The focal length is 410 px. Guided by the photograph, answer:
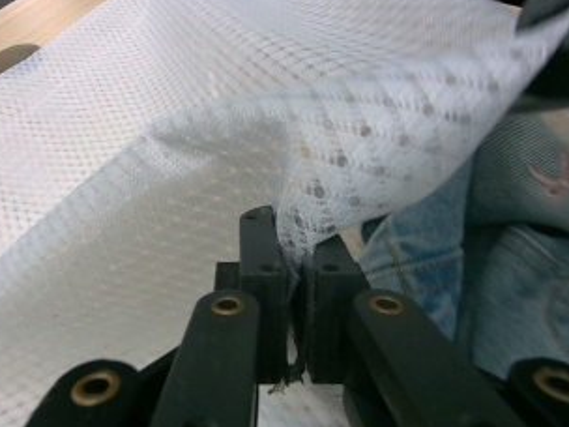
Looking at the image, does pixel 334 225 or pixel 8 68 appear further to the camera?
pixel 8 68

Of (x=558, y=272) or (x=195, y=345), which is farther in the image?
(x=558, y=272)

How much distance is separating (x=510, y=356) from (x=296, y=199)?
14.6 centimetres

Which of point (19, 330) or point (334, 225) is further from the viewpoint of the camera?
point (19, 330)

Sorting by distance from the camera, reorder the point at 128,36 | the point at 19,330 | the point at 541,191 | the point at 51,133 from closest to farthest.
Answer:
the point at 19,330 → the point at 541,191 → the point at 51,133 → the point at 128,36

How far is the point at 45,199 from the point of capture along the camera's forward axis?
23.6 cm

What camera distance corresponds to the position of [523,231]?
0.710ft

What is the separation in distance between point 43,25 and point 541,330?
0.434 meters

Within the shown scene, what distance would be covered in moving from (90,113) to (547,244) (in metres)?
0.291

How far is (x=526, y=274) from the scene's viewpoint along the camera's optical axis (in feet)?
0.649

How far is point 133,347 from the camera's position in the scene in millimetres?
179

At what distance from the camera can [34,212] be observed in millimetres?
231

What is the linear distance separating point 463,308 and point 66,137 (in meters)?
0.262

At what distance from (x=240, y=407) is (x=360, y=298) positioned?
3.0 cm

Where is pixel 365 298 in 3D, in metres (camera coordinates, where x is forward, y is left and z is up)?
(0.072, -0.014, -0.015)

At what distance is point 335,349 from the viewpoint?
0.252 feet

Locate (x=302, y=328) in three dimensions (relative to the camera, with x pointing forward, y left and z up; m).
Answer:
(0.084, -0.003, -0.024)

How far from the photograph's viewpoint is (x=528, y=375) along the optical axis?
0.059m

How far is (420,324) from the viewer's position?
66 mm

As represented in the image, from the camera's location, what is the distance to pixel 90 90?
11.58 inches

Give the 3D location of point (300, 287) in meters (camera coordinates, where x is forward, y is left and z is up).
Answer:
(0.086, -0.003, -0.016)

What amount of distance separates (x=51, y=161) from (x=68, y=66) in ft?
0.342

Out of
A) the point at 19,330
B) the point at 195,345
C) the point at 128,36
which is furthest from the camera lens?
the point at 128,36
